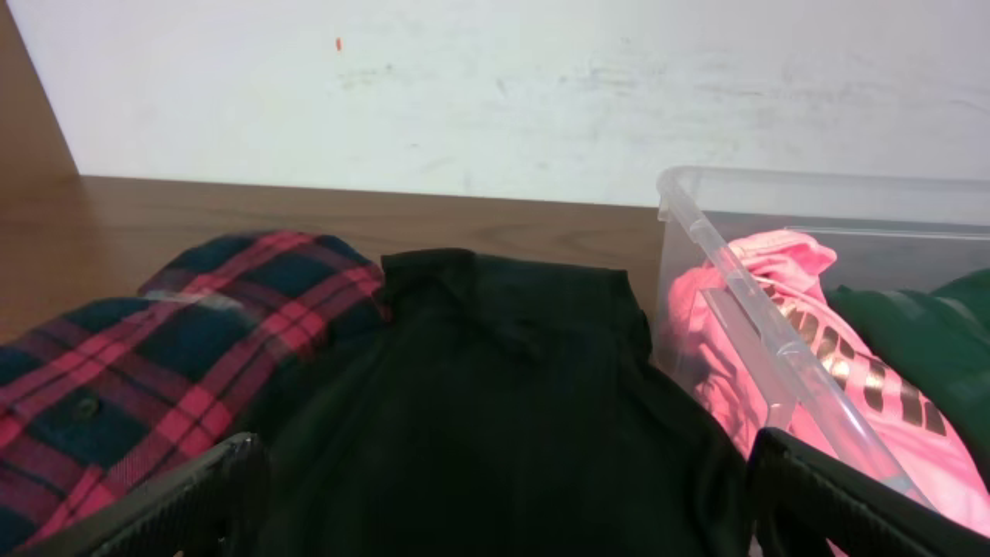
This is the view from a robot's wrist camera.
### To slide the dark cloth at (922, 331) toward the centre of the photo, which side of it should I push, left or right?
right

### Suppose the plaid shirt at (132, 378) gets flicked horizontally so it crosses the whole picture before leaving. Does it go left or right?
right

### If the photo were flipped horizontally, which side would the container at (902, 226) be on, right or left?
left

